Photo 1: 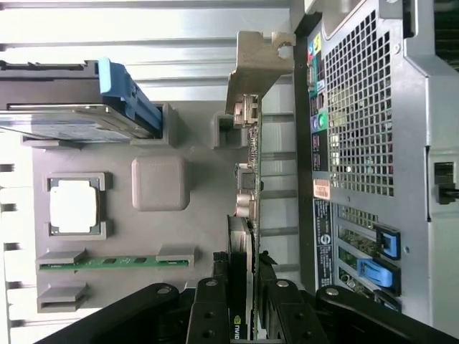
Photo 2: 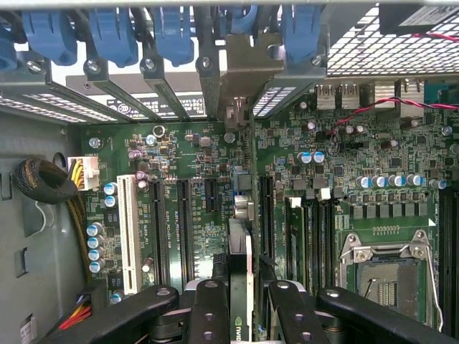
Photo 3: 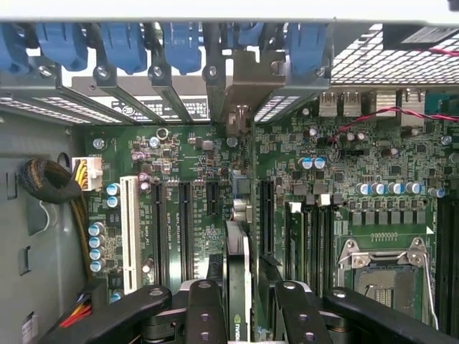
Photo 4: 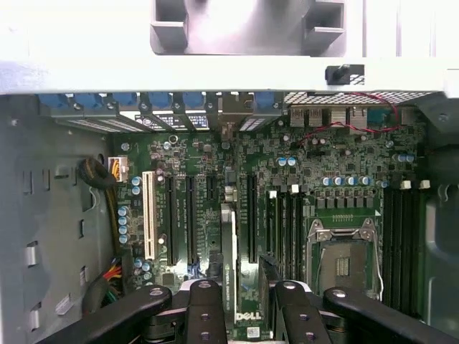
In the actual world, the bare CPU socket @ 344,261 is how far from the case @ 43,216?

27 cm

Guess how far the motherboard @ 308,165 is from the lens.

29 cm

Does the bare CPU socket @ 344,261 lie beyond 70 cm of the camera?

no

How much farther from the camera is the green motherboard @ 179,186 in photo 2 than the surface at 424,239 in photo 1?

8 cm

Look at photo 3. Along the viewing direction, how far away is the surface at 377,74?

16 cm

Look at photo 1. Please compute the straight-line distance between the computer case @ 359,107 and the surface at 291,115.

11 cm

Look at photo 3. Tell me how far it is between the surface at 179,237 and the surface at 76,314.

8 cm

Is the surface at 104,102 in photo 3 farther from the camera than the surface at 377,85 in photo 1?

no

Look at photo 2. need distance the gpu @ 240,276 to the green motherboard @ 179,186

11 cm

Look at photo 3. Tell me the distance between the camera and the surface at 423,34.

8 cm

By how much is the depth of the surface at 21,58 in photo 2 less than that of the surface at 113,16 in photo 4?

19 cm

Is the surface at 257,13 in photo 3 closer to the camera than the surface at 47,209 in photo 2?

yes

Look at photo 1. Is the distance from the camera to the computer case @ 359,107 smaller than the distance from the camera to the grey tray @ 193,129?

yes

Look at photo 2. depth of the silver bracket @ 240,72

10 cm

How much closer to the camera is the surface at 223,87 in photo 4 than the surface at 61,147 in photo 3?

6 cm

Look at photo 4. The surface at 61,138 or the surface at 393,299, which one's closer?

the surface at 61,138

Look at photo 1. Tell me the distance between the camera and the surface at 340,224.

27 cm

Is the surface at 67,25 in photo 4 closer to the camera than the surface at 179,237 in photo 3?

no

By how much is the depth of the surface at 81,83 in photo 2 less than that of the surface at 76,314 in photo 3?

7 cm

